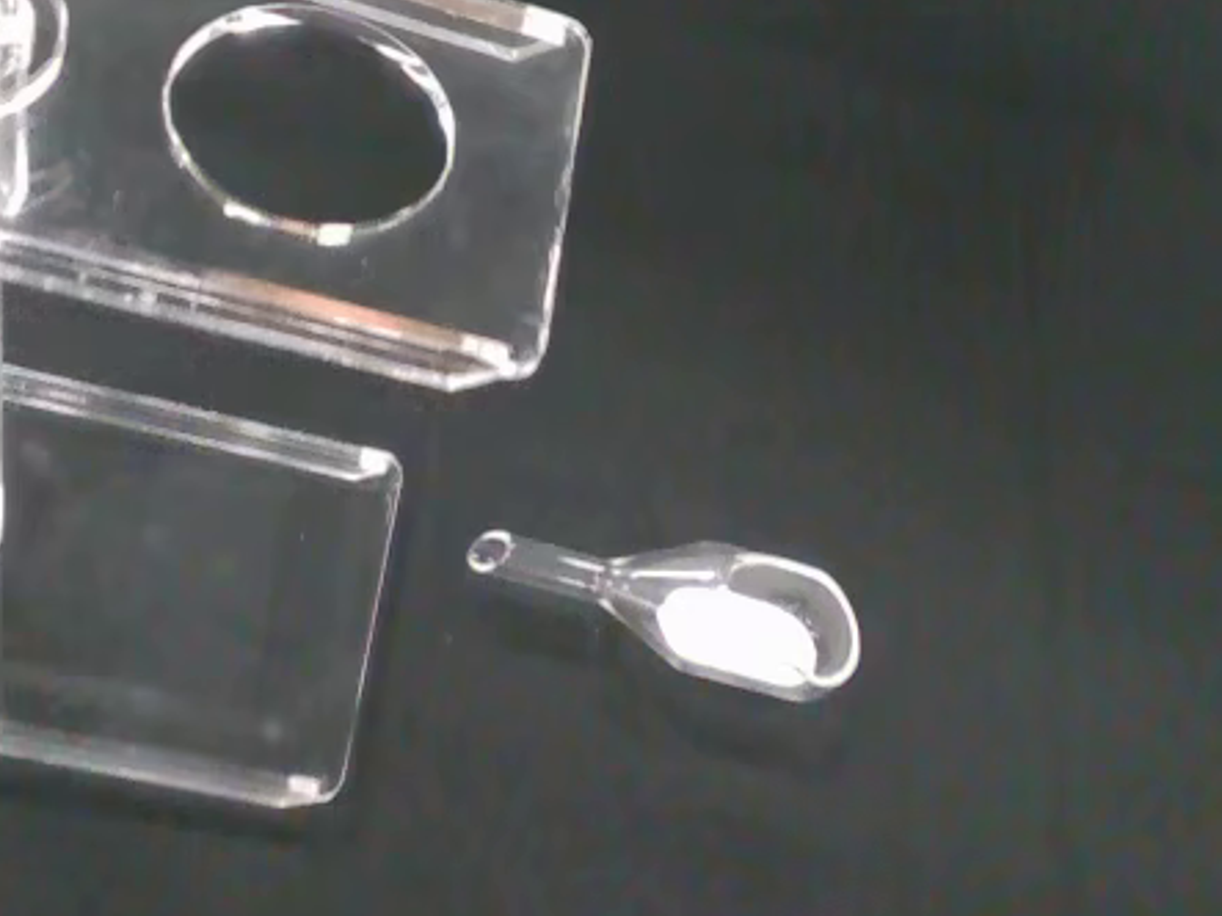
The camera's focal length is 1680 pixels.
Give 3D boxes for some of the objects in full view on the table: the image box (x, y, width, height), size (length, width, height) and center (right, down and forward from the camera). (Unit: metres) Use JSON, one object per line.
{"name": "clear glass weighing scoop", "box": [469, 530, 392, 171], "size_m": [0.103, 0.031, 0.018], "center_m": [0.015, 0.040, 0.445]}

